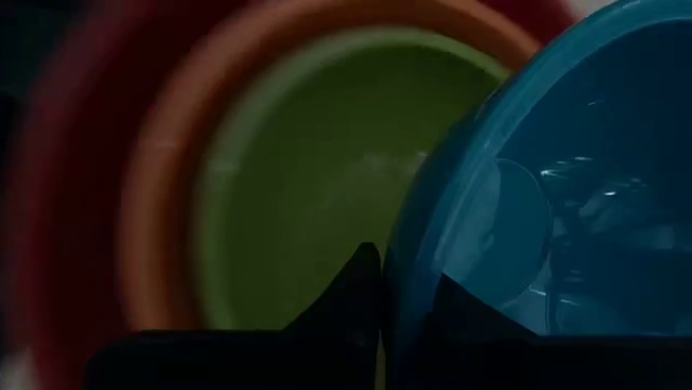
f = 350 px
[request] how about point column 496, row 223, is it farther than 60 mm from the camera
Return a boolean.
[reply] true
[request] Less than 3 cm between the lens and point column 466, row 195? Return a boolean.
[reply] false
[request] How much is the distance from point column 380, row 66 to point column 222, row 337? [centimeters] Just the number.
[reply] 16.9
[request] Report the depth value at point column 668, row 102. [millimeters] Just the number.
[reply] 113
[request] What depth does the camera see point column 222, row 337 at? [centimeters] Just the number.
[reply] 3.5
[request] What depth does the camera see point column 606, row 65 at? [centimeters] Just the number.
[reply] 10.4
